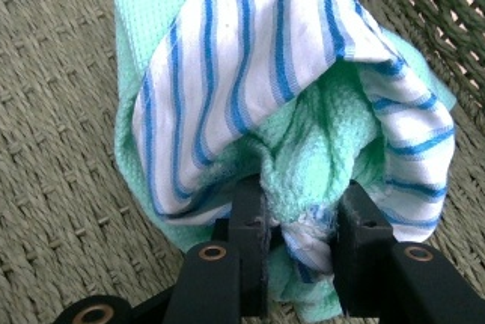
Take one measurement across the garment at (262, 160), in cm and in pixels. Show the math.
True size ≈ 10.3 cm
Edges: (118, 160), (449, 160)
Size in pixels = 449 − 118 = 331 px
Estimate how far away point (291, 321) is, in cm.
14.6
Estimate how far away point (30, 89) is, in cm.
15.9
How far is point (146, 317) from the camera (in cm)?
6.5
